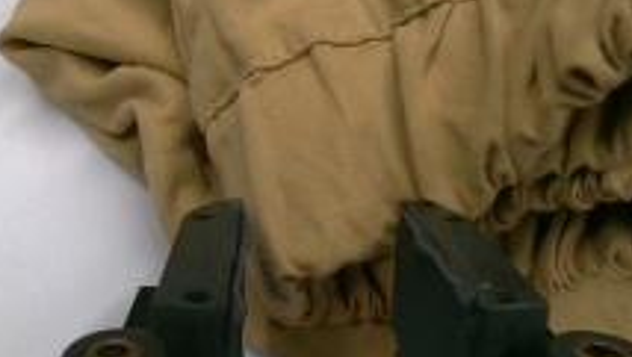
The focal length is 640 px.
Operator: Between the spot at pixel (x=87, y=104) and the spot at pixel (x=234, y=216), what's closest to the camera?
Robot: spot at pixel (x=234, y=216)
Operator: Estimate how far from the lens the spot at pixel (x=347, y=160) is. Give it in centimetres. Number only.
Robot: 10.2
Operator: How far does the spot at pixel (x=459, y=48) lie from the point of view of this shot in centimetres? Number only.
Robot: 10.3
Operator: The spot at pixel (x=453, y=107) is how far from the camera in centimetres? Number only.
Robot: 10.3
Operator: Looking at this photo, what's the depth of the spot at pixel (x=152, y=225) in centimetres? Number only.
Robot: 14.4
